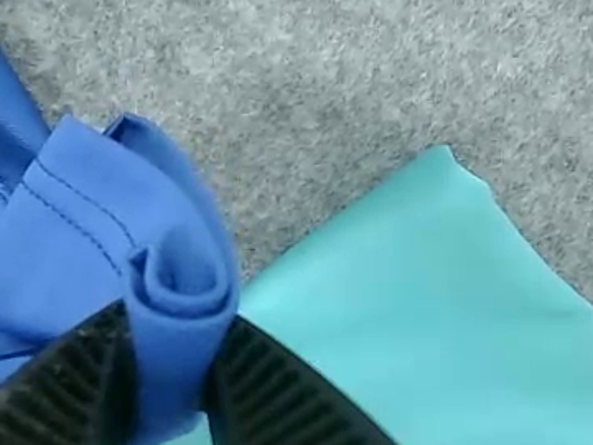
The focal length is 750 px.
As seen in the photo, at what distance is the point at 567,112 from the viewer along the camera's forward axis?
25.1 centimetres

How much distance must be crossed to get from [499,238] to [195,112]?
0.329 ft

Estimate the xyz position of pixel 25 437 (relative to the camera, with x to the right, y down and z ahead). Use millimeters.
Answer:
(-35, 28, 94)

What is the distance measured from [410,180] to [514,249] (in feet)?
0.13

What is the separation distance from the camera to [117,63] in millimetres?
209

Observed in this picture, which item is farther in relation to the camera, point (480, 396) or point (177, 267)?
point (480, 396)

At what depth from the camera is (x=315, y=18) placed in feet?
0.72

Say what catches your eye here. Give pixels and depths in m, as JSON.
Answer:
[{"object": "teal shirt", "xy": [443, 346], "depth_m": 0.249}]

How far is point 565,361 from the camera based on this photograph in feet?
0.85

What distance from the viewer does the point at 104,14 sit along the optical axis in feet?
0.67

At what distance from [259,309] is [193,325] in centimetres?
11.3

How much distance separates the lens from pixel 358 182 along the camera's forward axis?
0.24 meters

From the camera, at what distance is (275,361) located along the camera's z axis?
4.58 inches

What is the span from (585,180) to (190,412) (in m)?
0.18

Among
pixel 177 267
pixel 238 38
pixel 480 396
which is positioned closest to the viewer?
pixel 177 267

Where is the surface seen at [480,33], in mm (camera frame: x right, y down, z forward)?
(55, -57, 235)

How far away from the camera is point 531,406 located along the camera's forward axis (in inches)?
10.31
